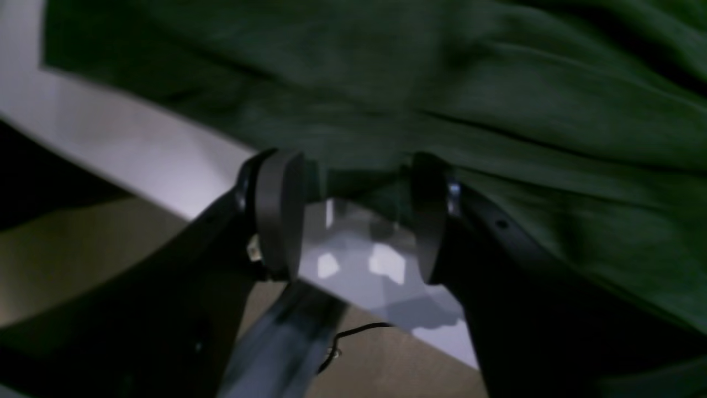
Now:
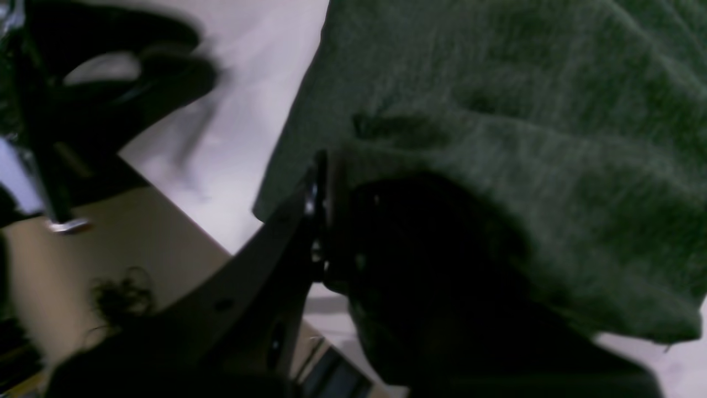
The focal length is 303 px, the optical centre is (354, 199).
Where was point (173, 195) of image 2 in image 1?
[61, 129]
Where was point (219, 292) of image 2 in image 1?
on the gripper
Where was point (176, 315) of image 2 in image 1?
on the gripper
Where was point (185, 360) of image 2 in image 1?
on the gripper
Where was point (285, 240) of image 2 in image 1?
on the gripper
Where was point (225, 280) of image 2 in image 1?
on the gripper
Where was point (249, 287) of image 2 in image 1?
on the gripper
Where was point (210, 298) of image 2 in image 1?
on the gripper
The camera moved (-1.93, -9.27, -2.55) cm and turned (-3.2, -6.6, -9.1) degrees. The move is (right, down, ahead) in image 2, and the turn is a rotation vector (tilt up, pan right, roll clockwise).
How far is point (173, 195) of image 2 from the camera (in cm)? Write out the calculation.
In image 1: (61, 129)
Lens distortion: small
Without the rotation = (61, 129) rotated by (3.2, 6.6, 9.1) degrees = (132, 79)
Shift in y = 79 − 195 = -116 px
Pixels from centre = 79 − 199 = -120 px
Depth = (focal length × move down − pixels from centre × move ahead) / shift = (303 × (-9.27) − (-120) × (-2.55)) / (-116) = (-2808.81 − 306) / (-116) = -3114.81 / (-116) = 26.9 cm
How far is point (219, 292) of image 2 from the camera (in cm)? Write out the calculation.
In image 1: it moves with the camera, so can't triangulate
Estimated depth ≈ 6.0 cm
